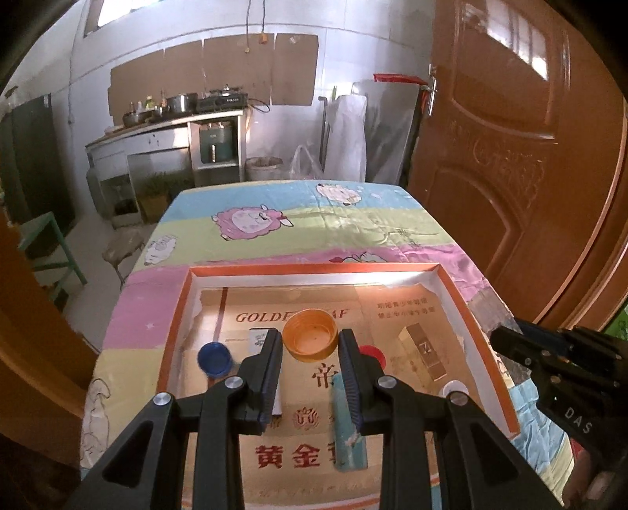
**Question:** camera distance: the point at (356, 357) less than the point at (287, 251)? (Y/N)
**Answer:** Y

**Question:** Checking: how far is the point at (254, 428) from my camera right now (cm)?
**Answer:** The estimated depth of the point at (254, 428) from the camera is 6.7 cm.

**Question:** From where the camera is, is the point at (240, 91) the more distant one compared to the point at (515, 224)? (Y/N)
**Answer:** Y

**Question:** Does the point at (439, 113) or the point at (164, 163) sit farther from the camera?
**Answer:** Between the point at (439, 113) and the point at (164, 163), the object deeper in the scene is the point at (164, 163).

